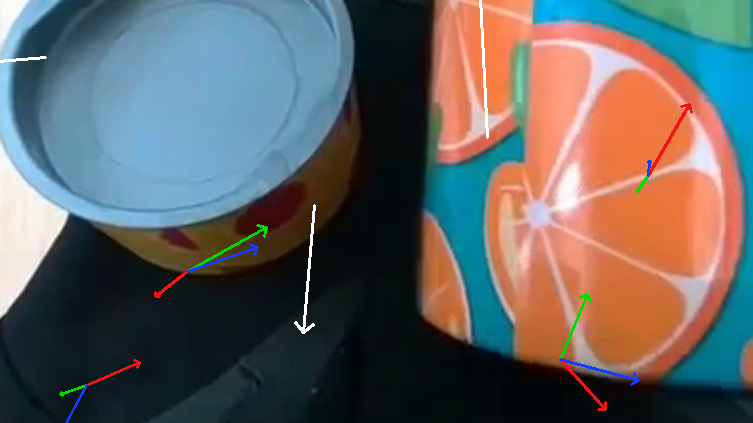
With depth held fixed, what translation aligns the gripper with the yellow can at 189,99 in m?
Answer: left by 0.051, then up by 0.032
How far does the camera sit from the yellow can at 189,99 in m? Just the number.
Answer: 0.120
